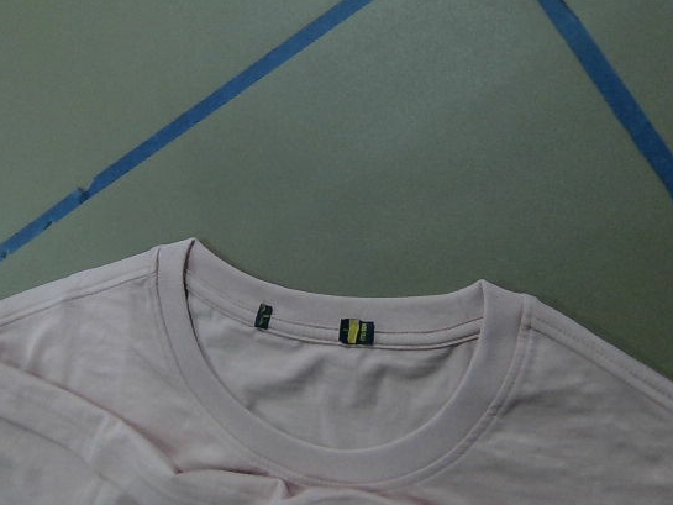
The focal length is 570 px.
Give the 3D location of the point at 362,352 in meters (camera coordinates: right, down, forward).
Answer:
(0.013, 0.049, 0.279)

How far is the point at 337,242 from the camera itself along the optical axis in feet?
0.951

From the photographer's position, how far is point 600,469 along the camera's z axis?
245 mm

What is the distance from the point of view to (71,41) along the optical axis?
0.352m

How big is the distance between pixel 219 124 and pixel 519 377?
203mm

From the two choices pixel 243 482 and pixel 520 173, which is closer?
pixel 520 173

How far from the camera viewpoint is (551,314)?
25.6 centimetres

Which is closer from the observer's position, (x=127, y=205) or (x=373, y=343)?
(x=373, y=343)

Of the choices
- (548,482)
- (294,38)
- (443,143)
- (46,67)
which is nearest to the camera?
(548,482)

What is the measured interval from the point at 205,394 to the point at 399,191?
14.7cm

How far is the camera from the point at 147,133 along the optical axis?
0.329m

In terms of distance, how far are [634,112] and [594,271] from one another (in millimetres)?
72

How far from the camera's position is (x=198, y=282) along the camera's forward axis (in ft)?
1.013

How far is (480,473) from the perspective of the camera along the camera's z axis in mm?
259

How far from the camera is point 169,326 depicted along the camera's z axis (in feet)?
1.020

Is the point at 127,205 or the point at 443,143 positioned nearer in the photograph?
the point at 443,143

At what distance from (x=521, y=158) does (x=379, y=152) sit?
0.221 feet

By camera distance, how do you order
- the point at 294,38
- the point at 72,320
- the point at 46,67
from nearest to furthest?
the point at 294,38
the point at 72,320
the point at 46,67

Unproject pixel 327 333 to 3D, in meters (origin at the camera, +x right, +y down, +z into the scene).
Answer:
(-0.004, 0.041, 0.285)

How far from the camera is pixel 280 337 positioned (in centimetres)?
29.2

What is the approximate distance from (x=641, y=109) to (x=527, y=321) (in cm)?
10.5

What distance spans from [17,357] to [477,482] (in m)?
0.272

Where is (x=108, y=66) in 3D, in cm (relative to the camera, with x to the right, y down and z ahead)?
(-13.7, -11.2, 34.2)
